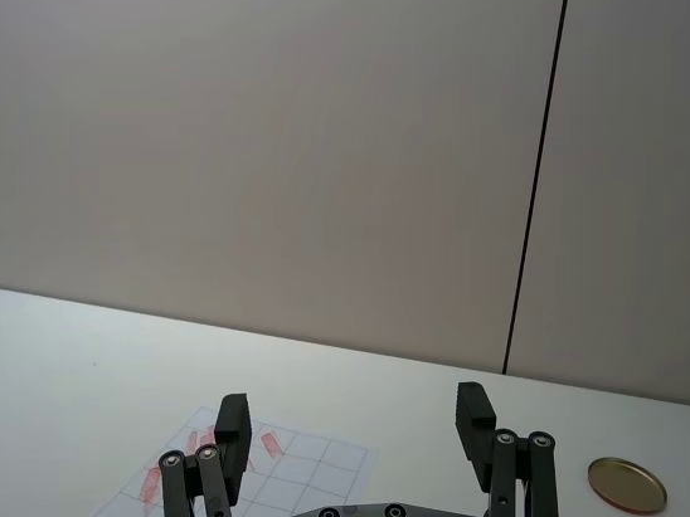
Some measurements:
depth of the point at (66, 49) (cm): 61.8
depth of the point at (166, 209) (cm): 66.0
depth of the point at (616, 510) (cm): 42.2
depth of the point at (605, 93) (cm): 46.6
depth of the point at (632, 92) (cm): 45.9
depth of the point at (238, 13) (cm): 54.1
